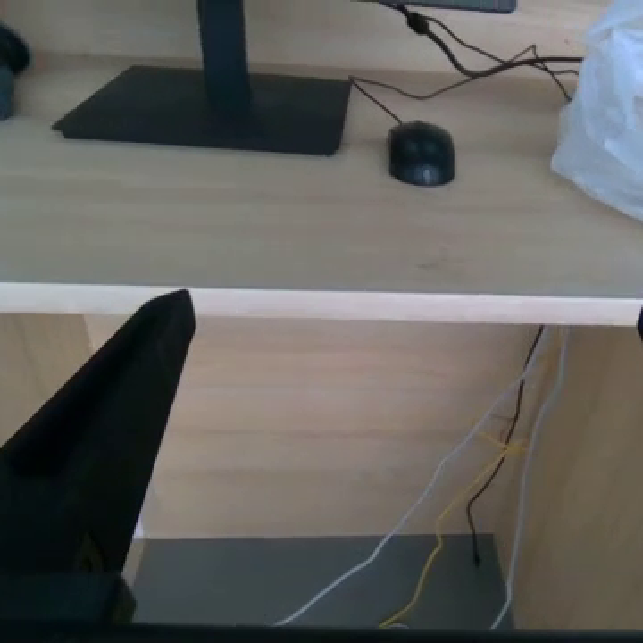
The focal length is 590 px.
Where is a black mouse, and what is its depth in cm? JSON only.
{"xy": [420, 143], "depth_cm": 44.3}
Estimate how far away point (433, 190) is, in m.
0.437
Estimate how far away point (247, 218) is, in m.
0.377
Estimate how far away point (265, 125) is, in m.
0.496
